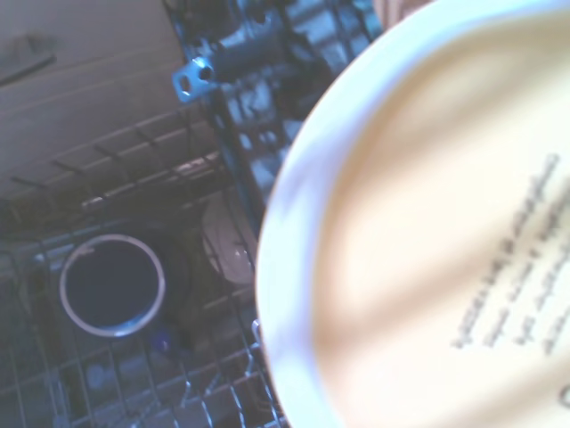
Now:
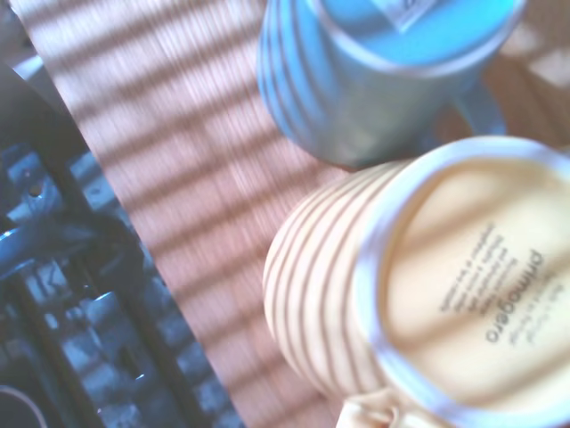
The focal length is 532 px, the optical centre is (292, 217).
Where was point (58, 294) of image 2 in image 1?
[256, 118]
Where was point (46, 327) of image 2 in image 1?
[240, 145]
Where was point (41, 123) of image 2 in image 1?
out of view
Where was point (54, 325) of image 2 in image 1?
[247, 145]
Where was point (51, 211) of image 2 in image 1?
[272, 33]
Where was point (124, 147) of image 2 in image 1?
out of view
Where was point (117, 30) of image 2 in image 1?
out of view
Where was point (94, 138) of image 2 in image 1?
out of view
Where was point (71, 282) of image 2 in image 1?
[270, 107]
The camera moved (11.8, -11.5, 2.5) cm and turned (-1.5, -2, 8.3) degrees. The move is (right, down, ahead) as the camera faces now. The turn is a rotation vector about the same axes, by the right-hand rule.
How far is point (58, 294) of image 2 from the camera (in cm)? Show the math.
Match in image 1: (256, 118)
Lens distortion: small
Without the rotation = (256, 118) rotated by (1.5, 2, -8.3) degrees = (259, 109)
Parallax in x = 259 - 58 = 201 px
Pixels from centre = 259 - 292 = -33 px
Depth = (focal length · move right - pixels from centre · move ahead) / parallax = (532 · 11.8 - (-33) · 2.5) / 201 = (6277.6 - (-82.5)) / 201 = 6360.1 / 201 = 31.6 cm
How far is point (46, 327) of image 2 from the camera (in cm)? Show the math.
Match in image 1: (240, 145)
Lens distortion: small
Without the rotation = (240, 145) rotated by (1.5, 2, -8.3) degrees = (248, 138)
Parallax in x = 248 - 46 = 202 px
Pixels from centre = 248 - 292 = -44 px
Depth = (focal length · move right - pixels from centre · move ahead) / parallax = (532 · 11.8 - (-44) · 2.5) / 202 = (6277.6 - (-110)) / 202 = 6387.6 / 202 = 31.6 cm
